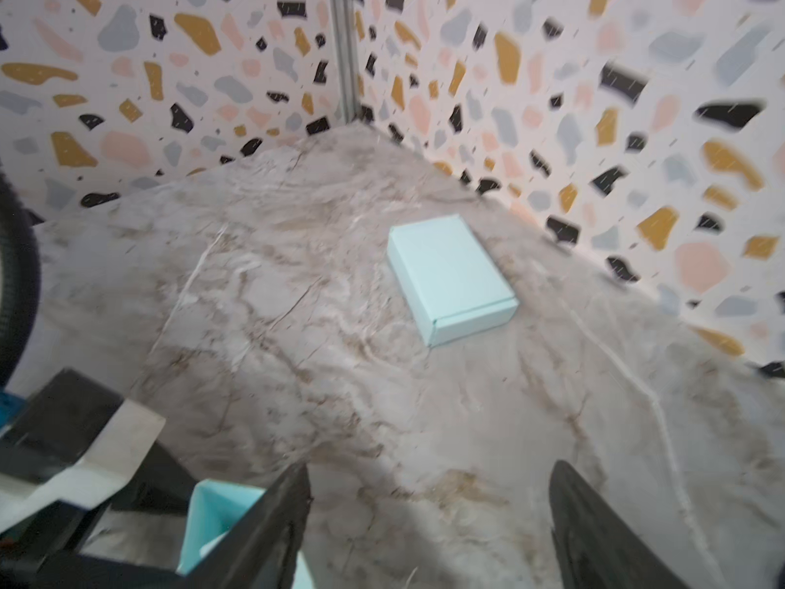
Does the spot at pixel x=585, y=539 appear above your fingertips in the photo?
No.
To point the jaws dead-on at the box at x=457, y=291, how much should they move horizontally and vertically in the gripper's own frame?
3.6 centimetres right, 7.9 centimetres down.
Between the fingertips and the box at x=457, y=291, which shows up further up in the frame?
The box at x=457, y=291.
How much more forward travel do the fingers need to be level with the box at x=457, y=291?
Approximately 26.7 centimetres.
